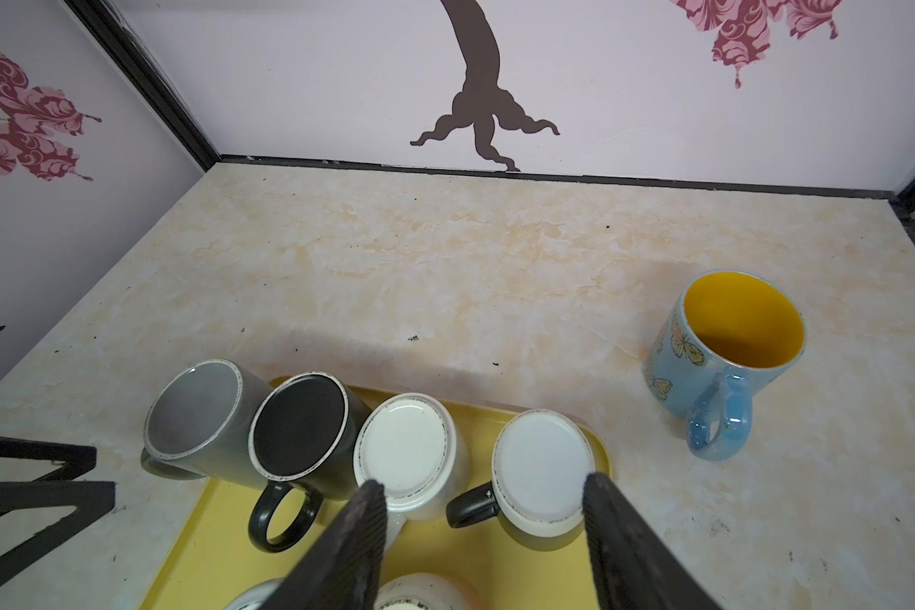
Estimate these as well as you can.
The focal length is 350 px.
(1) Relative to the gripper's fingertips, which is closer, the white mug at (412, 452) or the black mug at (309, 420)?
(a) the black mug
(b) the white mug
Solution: (b)
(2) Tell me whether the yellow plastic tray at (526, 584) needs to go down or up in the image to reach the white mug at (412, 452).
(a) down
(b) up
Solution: (b)
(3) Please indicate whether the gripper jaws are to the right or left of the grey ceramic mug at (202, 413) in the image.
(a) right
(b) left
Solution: (a)
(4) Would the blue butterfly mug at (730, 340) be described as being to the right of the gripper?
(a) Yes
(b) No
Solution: (a)
